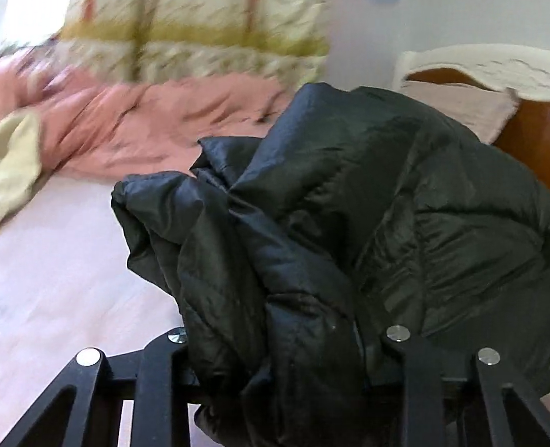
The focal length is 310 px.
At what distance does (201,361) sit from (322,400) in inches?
1.31

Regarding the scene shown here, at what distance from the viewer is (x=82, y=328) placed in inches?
11.20

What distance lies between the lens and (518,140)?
0.785 meters

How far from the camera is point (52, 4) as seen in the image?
0.947 m

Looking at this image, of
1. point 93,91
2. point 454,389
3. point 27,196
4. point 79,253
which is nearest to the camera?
point 454,389

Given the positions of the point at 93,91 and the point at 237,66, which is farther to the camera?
the point at 237,66

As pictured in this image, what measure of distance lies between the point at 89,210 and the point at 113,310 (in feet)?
0.900

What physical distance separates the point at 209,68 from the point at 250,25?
0.912 ft

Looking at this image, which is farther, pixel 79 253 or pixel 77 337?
pixel 79 253

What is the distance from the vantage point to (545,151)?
690 mm

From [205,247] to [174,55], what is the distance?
1269 millimetres

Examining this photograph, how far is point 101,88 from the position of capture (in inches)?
26.92

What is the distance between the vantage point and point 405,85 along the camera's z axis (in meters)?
1.275

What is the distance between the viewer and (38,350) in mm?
237

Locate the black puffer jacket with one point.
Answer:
(362,222)

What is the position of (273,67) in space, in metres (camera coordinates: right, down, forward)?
(-0.010, -0.661, 1.217)

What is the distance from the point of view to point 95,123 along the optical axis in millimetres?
644

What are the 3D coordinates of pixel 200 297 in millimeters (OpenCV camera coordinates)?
(-20, 20, 82)
